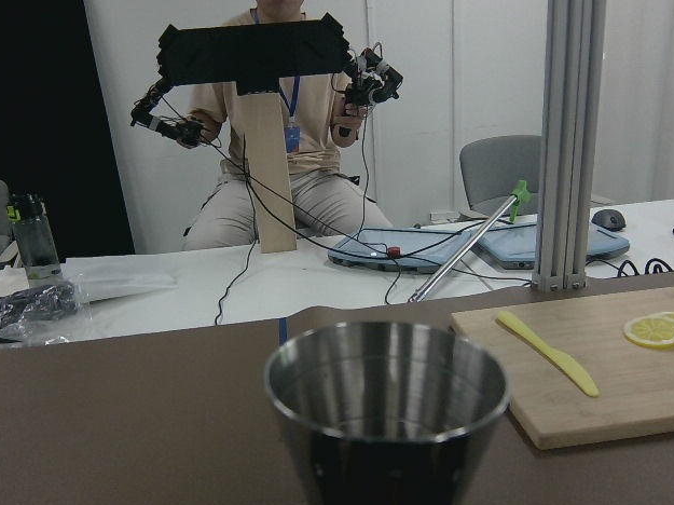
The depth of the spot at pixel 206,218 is 1494 mm.
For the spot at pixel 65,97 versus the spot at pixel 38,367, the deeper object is the spot at pixel 65,97.
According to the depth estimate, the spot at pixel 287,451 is 447 mm from the camera.
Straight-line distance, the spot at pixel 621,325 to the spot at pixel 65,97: 2309 mm.
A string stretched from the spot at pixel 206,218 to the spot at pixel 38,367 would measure 911 mm.
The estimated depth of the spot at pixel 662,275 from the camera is 735 mm.
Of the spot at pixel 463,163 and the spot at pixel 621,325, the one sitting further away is the spot at pixel 463,163.
